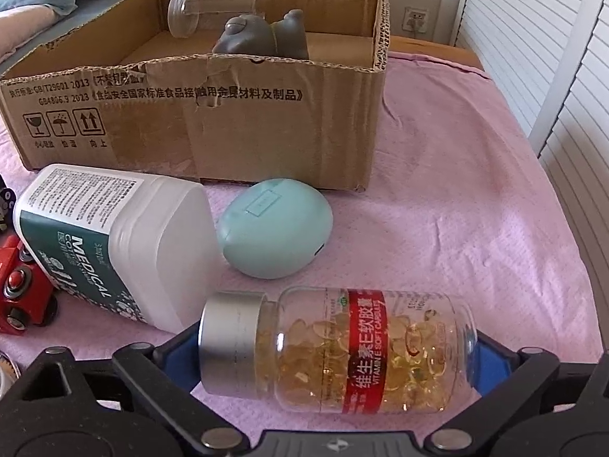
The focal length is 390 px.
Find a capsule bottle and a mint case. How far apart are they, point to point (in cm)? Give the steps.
Capsule bottle: at (351, 350), depth ~ 10.2 cm
Mint case: at (278, 235), depth ~ 17.5 cm
Offset in the image plane ~ 4.4 cm
Depth offset = 17.5 - 10.2 = 7.3 cm
Total distance = sqrt(offset in the image plane**2 + depth offset**2) = sqrt(4.4**2 + 7.3**2) = 8.5 cm
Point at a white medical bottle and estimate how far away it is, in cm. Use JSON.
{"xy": [116, 238], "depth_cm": 11.5}
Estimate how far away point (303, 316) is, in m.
0.107
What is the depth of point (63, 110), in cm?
17.9
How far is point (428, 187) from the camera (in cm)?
23.3
